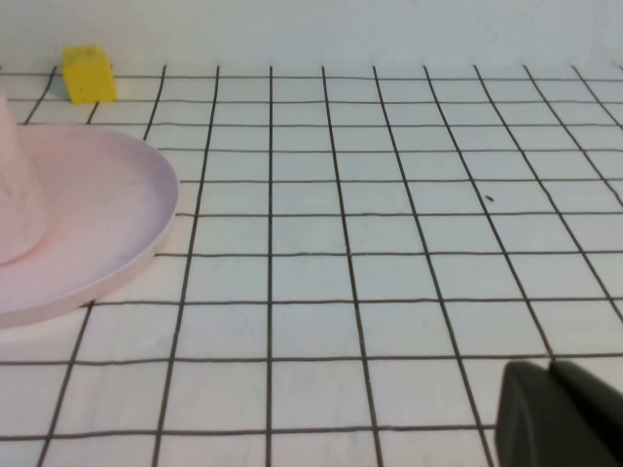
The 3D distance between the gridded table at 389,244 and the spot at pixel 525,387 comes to 31 centimeters.
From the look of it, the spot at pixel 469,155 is 50 centimeters from the camera.
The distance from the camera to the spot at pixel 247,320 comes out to 35 centimeters.
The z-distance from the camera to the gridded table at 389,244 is 41 centimeters.
